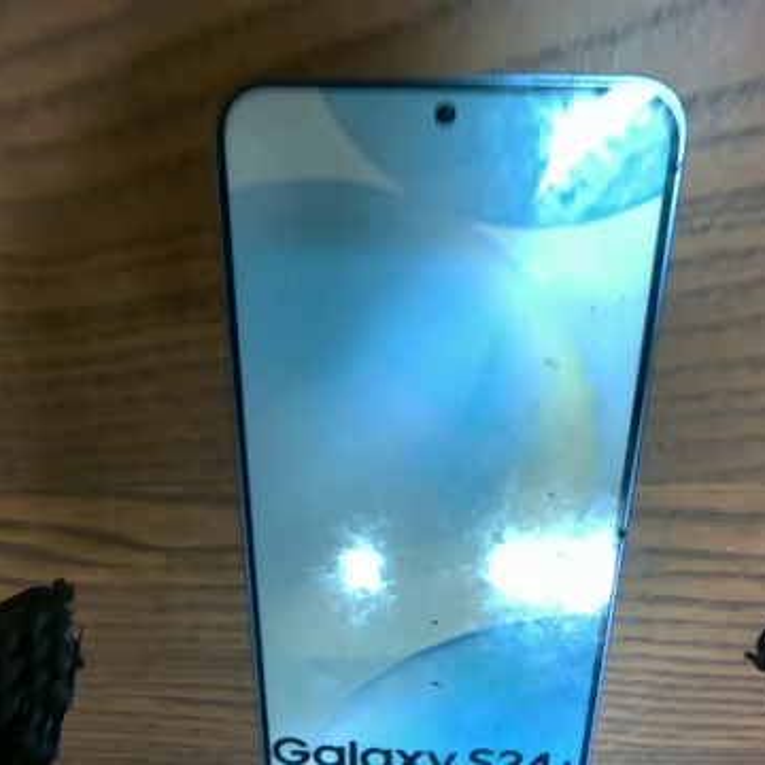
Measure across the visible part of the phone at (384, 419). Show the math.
True size ≈ 7.4 cm
Edge pixels: (236, 419), (644, 419)
Size in pixels = 644 - 236 = 408 px
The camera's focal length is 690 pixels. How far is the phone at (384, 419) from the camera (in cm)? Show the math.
Depth = focal length · true size / size in pixels = 690 · 7.4 / 408 = 12.5 cm
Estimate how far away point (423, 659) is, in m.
0.146
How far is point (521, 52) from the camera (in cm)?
11.1
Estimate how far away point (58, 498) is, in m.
0.145
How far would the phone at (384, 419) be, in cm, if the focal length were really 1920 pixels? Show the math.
Depth = focal length · true size / size in pixels = 1920 · 7.4 / 408 = 34.8 cm
